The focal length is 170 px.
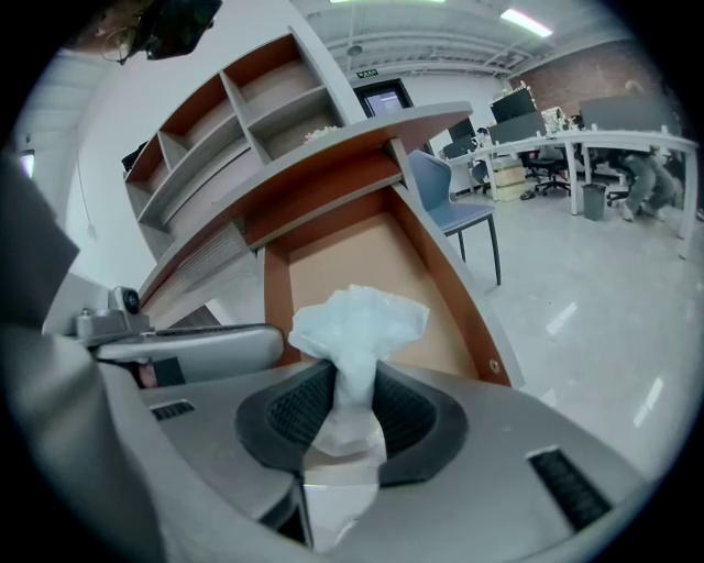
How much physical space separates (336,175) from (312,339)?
0.592 ft

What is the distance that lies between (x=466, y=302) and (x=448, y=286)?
0.097 ft

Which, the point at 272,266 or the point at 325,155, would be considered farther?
the point at 272,266

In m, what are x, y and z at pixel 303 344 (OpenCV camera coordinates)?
(-0.032, 0.044, 0.100)

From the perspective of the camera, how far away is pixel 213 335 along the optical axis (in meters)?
0.072

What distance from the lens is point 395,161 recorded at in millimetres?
165

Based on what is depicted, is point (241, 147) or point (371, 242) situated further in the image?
point (241, 147)

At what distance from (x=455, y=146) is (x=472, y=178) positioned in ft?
3.416

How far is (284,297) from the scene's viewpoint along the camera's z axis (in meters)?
0.198

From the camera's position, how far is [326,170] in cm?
17.9

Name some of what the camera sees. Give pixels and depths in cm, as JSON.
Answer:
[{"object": "blue chair", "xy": [444, 192], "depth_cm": 92.4}, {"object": "grey desktop", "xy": [329, 142], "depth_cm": 11.6}, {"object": "open desk drawer", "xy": [341, 265], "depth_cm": 22.0}]

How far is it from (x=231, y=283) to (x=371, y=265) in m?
0.199

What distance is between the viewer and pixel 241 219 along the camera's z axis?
0.183 metres

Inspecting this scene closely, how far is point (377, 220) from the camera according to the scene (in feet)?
0.776

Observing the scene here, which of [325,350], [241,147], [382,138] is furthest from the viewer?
[241,147]

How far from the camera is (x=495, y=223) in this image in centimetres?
134.1

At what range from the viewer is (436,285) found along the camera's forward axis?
6.84 inches

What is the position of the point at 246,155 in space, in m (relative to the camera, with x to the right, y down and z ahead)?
(-0.376, -0.432, 0.448)
